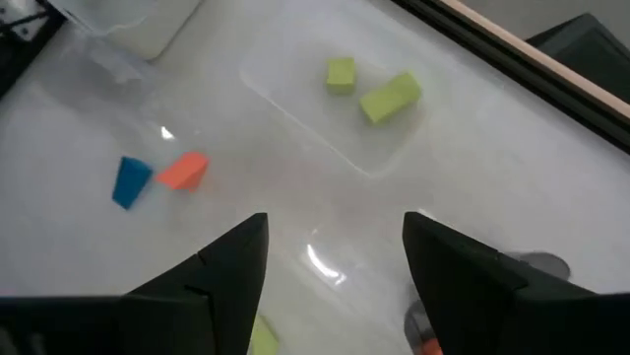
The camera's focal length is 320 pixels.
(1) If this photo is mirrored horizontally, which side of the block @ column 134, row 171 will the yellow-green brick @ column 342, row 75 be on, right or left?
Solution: left
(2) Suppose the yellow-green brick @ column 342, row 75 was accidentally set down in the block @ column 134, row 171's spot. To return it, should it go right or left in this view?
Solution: right
